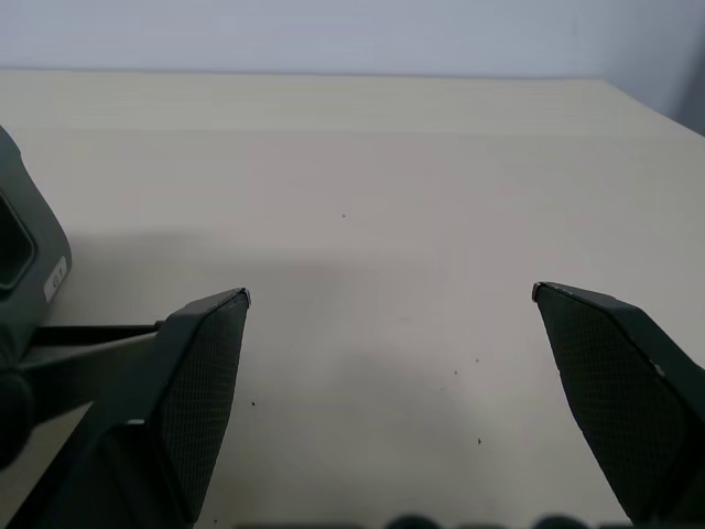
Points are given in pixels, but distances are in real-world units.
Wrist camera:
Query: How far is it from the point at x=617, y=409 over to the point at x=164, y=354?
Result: approx. 3.0 inches
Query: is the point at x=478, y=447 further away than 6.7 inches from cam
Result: no
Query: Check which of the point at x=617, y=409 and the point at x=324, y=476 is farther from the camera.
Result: the point at x=324, y=476
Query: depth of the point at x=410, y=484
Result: approx. 4.8 inches
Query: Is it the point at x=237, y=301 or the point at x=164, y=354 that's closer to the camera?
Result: the point at x=164, y=354
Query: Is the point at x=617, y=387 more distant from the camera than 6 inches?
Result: no
